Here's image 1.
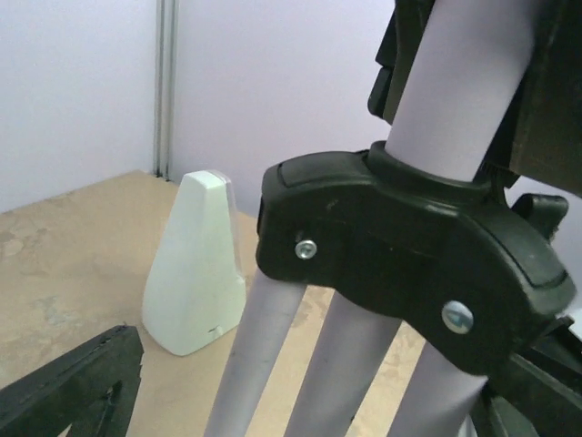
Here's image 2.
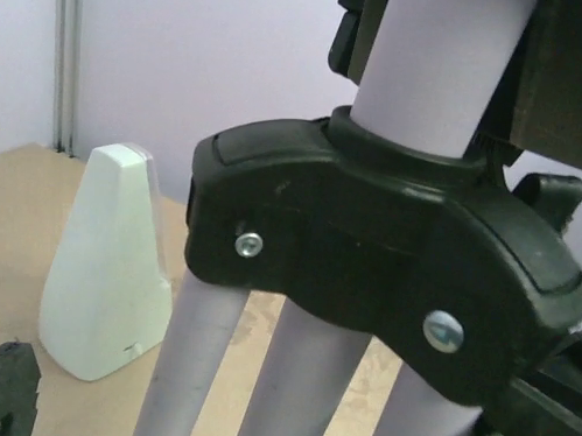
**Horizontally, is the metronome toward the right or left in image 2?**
left

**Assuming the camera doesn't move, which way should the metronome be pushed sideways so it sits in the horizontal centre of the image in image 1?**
right

